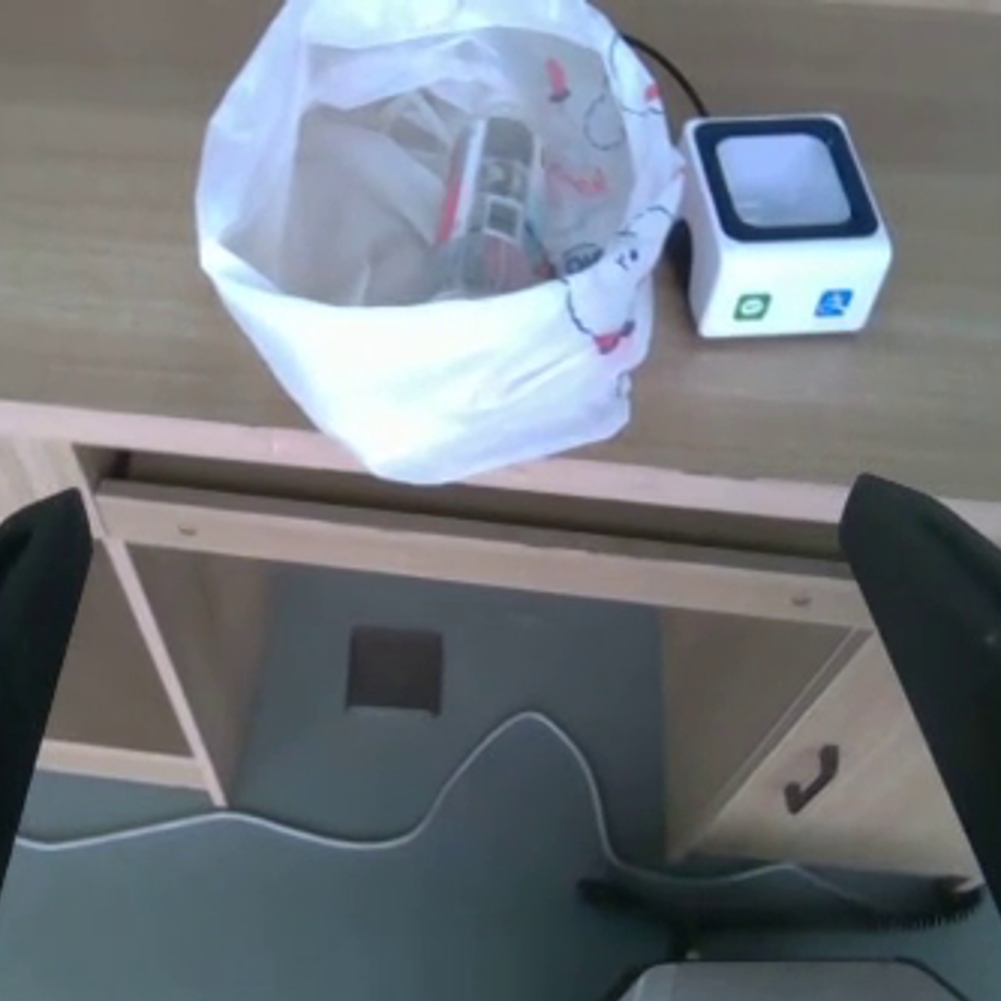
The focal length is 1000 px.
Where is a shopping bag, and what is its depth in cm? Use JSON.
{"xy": [416, 241], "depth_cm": 54.6}
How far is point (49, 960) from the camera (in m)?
0.979
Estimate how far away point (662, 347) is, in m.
0.516
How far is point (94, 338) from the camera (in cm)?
51.6
